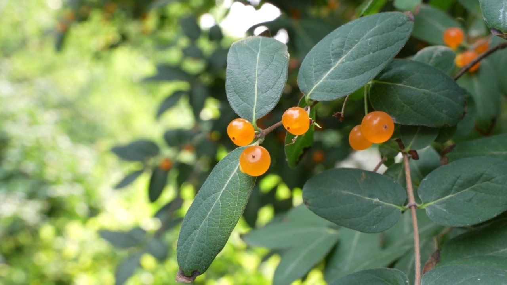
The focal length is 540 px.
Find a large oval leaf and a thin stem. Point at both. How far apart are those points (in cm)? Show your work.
Large oval leaf: pixel (213, 216), depth ≈ 11.6 cm
Thin stem: pixel (366, 99), depth ≈ 13.5 cm
Difference across the image ≈ 4.6 cm
Depth difference = 13.5 - 11.6 = 1.9 cm
Total distance = √(difference across the image² + depth difference²) = √(4.6² + 1.9²) = 5.0 cm
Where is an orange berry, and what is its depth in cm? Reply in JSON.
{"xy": [254, 160], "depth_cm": 11.5}
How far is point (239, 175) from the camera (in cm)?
12.1
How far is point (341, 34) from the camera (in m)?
0.124
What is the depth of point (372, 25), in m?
0.122
